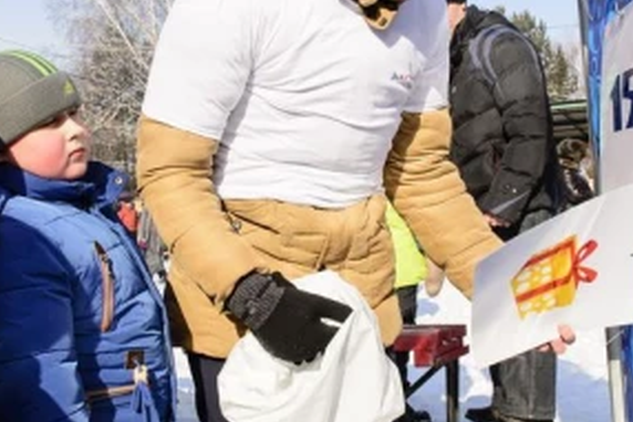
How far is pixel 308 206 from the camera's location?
224cm

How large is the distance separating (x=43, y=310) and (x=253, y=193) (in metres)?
0.51

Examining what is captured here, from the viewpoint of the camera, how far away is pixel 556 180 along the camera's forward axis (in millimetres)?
4661

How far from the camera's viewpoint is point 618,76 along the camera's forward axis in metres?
2.01

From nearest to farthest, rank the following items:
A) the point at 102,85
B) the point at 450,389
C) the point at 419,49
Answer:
the point at 419,49 → the point at 450,389 → the point at 102,85

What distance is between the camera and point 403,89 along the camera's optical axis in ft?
7.69

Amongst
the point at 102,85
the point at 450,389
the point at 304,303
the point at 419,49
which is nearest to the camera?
the point at 304,303

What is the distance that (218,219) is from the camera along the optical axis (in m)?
2.12

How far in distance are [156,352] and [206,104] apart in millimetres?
541

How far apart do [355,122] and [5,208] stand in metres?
0.74

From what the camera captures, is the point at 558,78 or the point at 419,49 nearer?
the point at 419,49

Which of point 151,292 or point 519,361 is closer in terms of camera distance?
point 151,292

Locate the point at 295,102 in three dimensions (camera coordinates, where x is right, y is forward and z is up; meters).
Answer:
(-0.04, 2.19, 0.23)

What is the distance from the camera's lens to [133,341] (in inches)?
85.7

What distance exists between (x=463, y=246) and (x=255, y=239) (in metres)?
0.63

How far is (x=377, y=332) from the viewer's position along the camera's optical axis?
2.17 metres

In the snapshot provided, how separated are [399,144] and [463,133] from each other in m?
2.03

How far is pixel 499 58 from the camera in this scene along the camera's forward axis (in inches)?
172

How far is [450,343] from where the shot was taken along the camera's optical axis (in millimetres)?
4414

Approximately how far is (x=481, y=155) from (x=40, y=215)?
2764mm

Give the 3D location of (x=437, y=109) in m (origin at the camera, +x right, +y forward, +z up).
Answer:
(0.30, 2.58, 0.25)

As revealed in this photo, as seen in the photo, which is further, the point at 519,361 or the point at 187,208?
the point at 519,361

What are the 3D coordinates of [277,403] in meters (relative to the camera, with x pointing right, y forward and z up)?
(-0.08, 2.05, -0.37)
